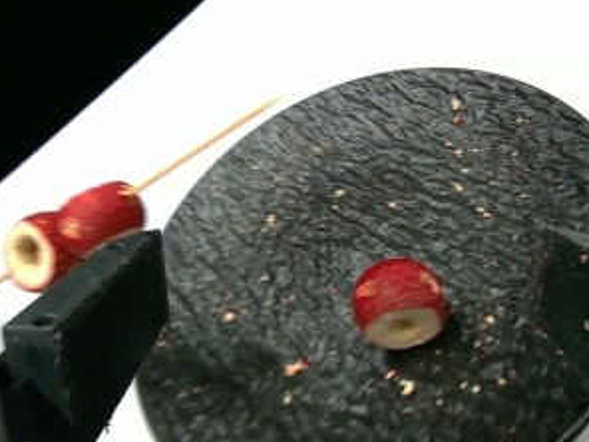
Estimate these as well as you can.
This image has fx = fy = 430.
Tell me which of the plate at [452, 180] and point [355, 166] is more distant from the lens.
Point [355, 166]
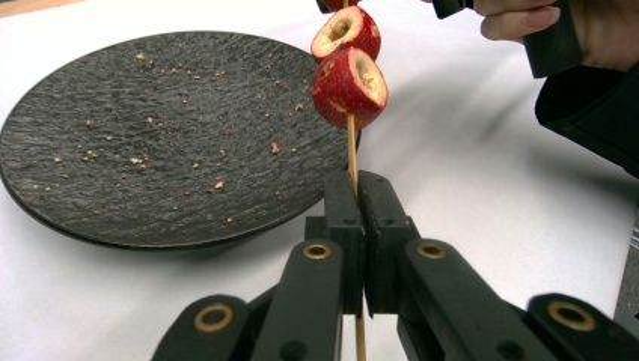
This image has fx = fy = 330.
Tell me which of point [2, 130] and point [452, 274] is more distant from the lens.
Point [2, 130]
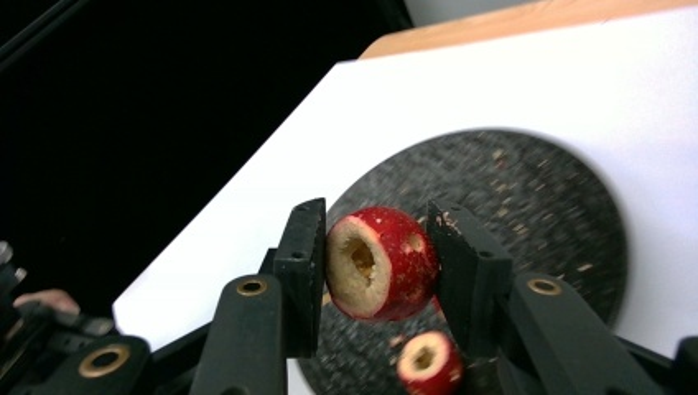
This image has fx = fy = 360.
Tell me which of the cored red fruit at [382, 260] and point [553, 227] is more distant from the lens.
Point [553, 227]
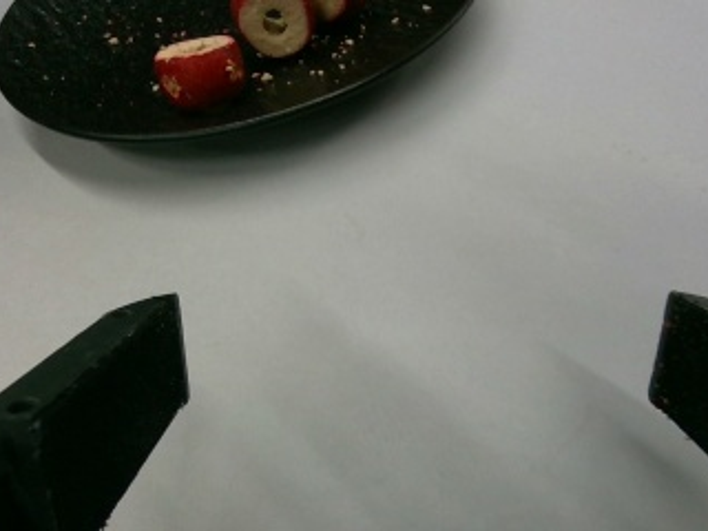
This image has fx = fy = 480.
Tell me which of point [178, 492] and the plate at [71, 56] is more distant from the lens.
The plate at [71, 56]
